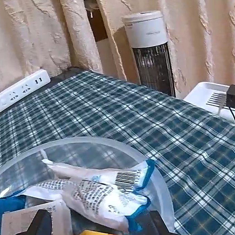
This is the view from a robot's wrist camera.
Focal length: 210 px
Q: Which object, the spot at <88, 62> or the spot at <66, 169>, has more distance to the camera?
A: The spot at <88, 62> is further away.
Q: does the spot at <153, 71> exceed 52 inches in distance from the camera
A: nope
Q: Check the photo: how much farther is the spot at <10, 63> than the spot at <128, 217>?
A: 15.9 inches behind.
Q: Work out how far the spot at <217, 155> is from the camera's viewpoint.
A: Close to 8.1 inches.
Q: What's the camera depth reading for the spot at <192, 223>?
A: Around 5.9 inches.
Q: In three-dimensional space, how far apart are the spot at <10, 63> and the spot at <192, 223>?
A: 23.4 inches or so.
